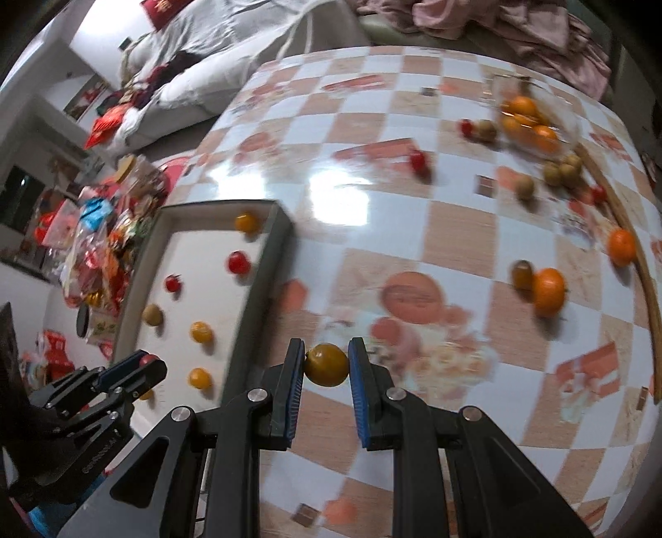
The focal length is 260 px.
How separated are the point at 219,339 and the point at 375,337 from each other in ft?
0.49

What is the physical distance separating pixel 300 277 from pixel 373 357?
0.316 ft

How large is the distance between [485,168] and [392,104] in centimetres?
15.1

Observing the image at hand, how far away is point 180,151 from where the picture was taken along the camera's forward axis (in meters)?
1.42

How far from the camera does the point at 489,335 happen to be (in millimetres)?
165

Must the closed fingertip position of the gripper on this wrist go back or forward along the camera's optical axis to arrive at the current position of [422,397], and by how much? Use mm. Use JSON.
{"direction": "forward", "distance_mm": 40}

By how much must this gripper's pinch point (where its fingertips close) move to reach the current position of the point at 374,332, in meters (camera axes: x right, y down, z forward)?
(0.038, 0.003, 0.067)

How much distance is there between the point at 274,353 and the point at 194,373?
85 millimetres

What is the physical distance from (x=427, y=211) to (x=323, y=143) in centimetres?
15.3

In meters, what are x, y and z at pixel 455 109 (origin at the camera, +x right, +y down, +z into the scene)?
(0.164, -0.216, 0.234)

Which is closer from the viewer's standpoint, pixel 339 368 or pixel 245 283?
pixel 339 368

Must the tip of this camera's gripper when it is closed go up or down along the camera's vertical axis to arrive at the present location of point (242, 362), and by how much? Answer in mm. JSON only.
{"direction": "down", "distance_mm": 32}

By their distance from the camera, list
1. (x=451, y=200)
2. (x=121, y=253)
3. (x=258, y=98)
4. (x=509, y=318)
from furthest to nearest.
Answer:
1. (x=121, y=253)
2. (x=258, y=98)
3. (x=451, y=200)
4. (x=509, y=318)

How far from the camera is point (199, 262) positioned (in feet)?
0.90

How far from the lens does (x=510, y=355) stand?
0.15 m

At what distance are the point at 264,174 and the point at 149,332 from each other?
0.829 ft

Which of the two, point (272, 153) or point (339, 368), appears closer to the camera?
point (339, 368)

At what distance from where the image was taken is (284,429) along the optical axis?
63mm

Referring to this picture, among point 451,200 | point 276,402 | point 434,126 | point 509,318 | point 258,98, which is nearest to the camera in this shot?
point 276,402

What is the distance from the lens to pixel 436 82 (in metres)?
0.26

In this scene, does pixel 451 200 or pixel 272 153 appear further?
pixel 272 153

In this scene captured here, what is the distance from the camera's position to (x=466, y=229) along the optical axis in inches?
7.66

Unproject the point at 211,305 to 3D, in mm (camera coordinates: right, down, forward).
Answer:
(-120, 24, 249)

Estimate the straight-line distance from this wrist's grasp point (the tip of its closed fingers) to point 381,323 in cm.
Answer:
8.0

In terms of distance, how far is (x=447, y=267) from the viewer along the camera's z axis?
0.19 metres

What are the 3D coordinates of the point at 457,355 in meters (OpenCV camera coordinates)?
(0.101, 0.055, 0.170)

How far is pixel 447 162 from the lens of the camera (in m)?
0.22
